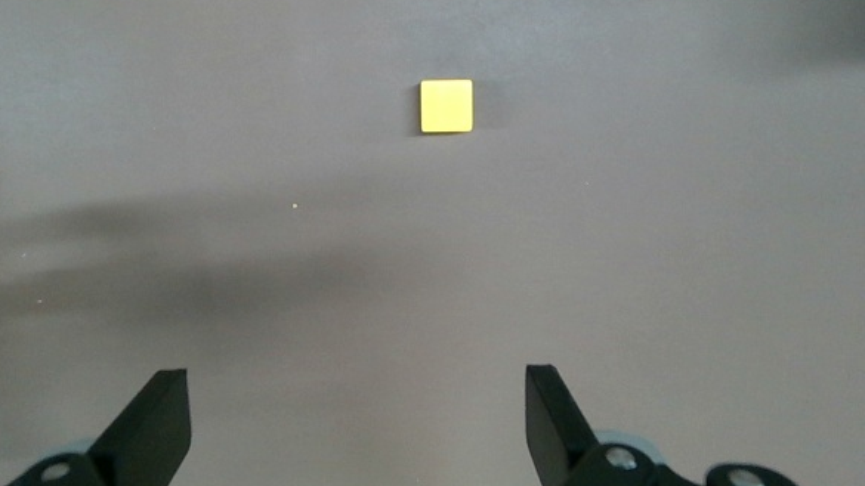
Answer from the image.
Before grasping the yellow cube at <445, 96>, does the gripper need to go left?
nope

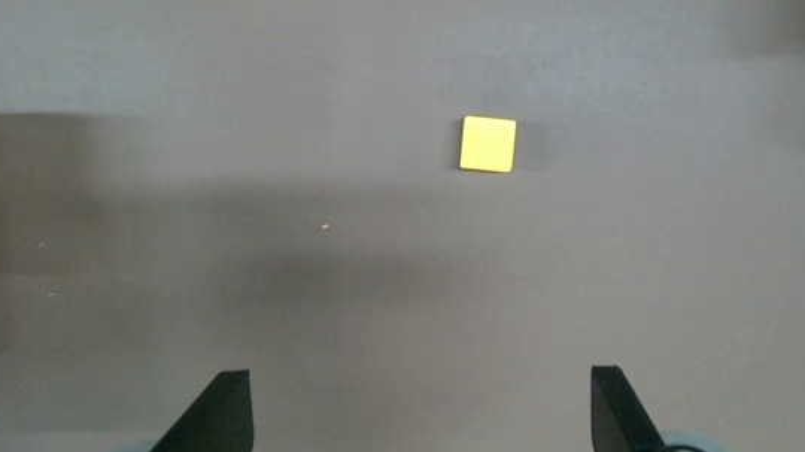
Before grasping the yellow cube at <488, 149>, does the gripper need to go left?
nope

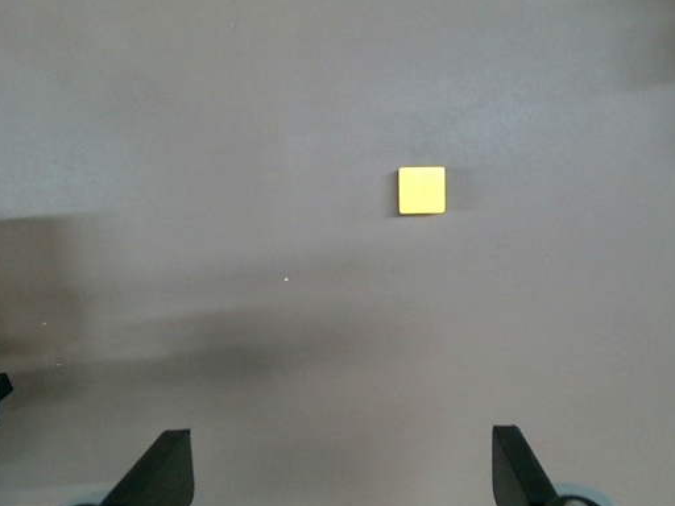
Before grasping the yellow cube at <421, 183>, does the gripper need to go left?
nope

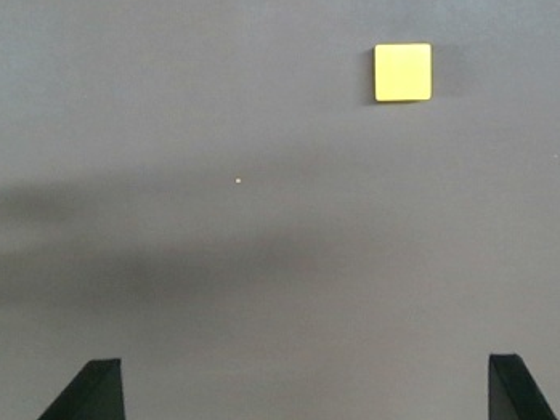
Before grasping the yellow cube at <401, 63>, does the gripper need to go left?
nope

